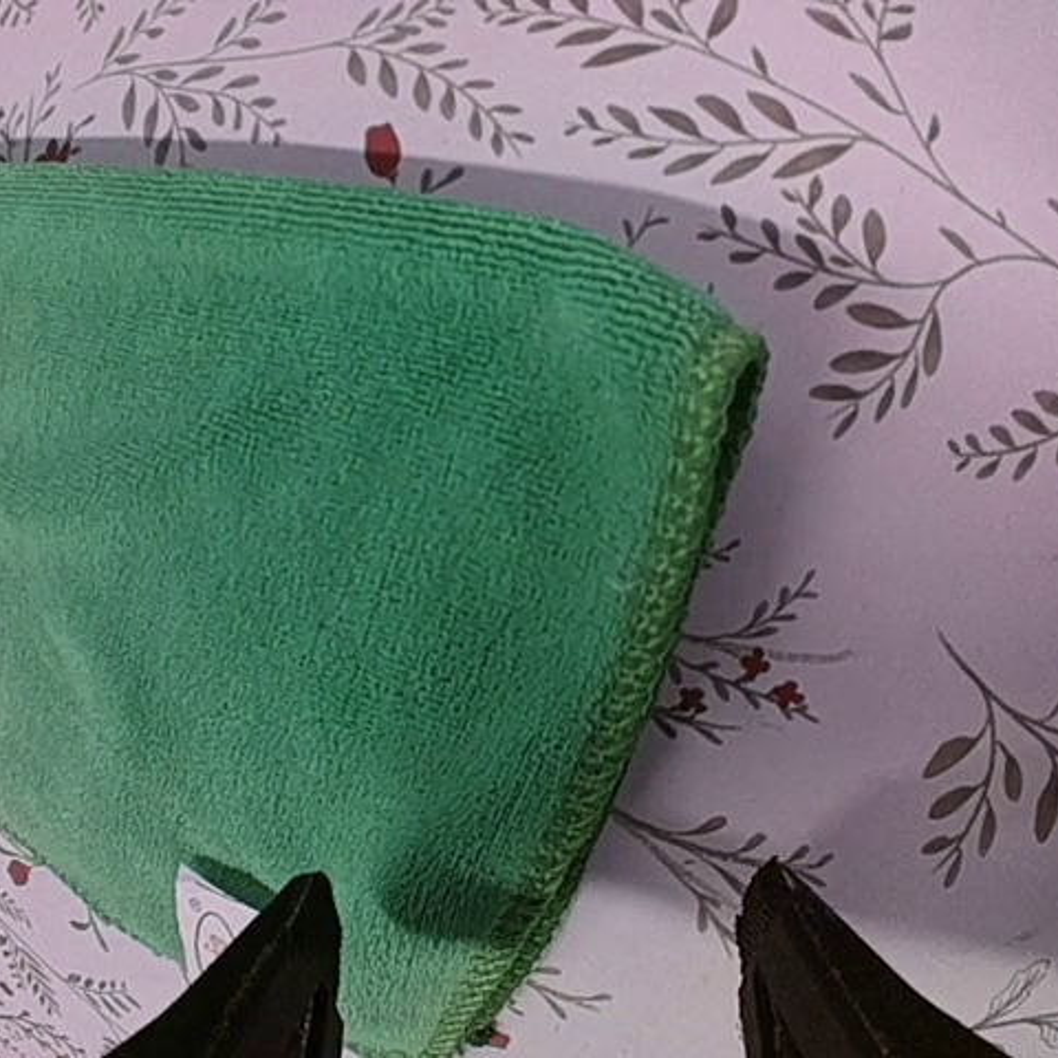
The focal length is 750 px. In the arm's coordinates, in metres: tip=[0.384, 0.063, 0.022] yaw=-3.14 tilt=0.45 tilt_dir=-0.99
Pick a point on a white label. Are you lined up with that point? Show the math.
White label: pixel (210, 915)
Going straight down, the gripper lands at: (549, 888)
Offset right in the picture ≈ -0.064 m
Offset up in the picture ≈ -0.020 m
Picture right, in the arm's axes = (cos(yaw), sin(yaw)) = (cos(-3.14), sin(-3.14)) = (-1.000, -0.002)
Picture up, in the arm's axes = (-sin(yaw), cos(yaw)) = (0.002, -1.000)
Move = offset right × picture right + offset up × picture up = -0.064 × (-1.000, -0.002) + (-0.020) × (0.002, -1.000) = (0.064, 0.020) m
New position = tip + move = (0.384, 0.063) + (0.064, 0.020) = (0.448, 0.083) m
Distance to move = √(0.064² + 0.020²) = 0.067 m
Lined up (within 0.02 m)? 0.067 ≥ 0.02, so no
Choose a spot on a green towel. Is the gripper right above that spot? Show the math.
Green towel: pixel (270, 512)
Going straight down, the gripper lands at: (549, 888)
Offset right in the picture ≈ -0.043 m
Offset up in the picture ≈ 0.053 m
Picture right, in the arm's axes = (cos(yaw), sin(yaw)) = (cos(-3.14), sin(-3.14)) = (-1.000, -0.002)
Picture up, in the arm's axes = (-sin(yaw), cos(yaw)) = (0.002, -1.000)
Move = offset right × picture right + offset up × picture up = -0.043 × (-1.000, -0.002) + 0.053 × (0.002, -1.000) = (0.043, -0.053) m
New position = tip + move = (0.384, 0.063) + (0.043, -0.053) = (0.427, 0.010) m
Distance to move = √(0.043² + (-0.053)²) = 0.068 m
Lined up (within 0.02 m)? 0.068 ≥ 0.02, so no
